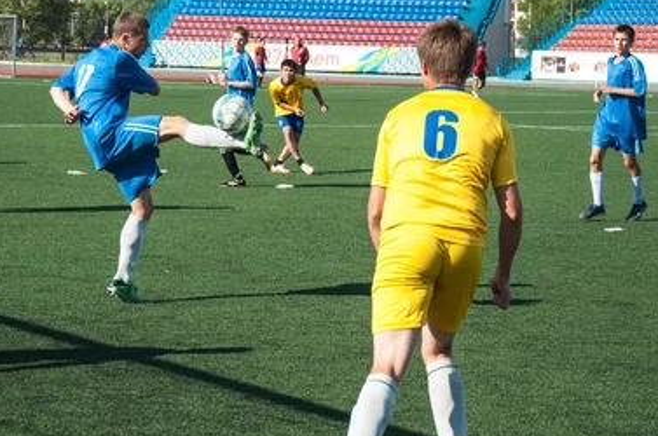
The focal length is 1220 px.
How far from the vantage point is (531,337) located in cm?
763

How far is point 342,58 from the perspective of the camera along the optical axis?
2441 inches

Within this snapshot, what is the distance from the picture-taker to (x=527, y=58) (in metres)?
62.7

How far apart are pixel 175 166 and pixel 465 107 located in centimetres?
1377

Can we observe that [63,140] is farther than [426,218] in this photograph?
Yes

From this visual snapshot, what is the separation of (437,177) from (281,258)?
5.89 m

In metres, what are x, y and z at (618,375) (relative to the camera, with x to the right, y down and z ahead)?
(1.59, 0.87, 6.79)

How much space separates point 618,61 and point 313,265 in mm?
5298

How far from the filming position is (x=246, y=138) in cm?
990

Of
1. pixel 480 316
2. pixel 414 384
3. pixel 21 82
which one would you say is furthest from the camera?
pixel 21 82

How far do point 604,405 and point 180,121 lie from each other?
3.68 metres

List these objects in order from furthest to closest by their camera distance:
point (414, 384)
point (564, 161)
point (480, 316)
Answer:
point (564, 161) → point (480, 316) → point (414, 384)

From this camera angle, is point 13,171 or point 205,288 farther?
point 13,171

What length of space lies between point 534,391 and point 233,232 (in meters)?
5.76

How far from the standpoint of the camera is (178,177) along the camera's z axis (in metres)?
16.5

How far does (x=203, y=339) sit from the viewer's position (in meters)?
7.35

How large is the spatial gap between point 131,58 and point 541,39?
5811 cm

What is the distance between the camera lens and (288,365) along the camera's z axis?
6745 millimetres

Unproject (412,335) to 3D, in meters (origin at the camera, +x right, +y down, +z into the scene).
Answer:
(0.30, 0.42, 4.41)

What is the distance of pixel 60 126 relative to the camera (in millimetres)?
24517

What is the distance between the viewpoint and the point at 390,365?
4.40 metres

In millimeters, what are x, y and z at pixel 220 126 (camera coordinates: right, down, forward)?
(-913, -773, 10267)

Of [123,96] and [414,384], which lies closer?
[414,384]
